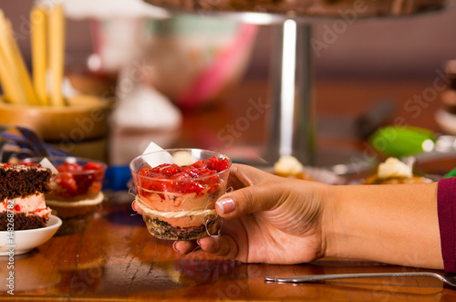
From the viewpoint of this photo, the metal stand is 112cm away.
Looking through the camera, the spot at pixel (129, 243) is about 87cm away.
Looking through the camera, the small glass dessert cup located at (180, 192) is about 75cm away.
Seen from the camera, of the spot at pixel (207, 36) and the spot at pixel (57, 140) the further one is the spot at pixel (207, 36).
A string stretched from the small glass dessert cup located at (180, 192) to the blurred pastry located at (395, 173) would measure 27cm.
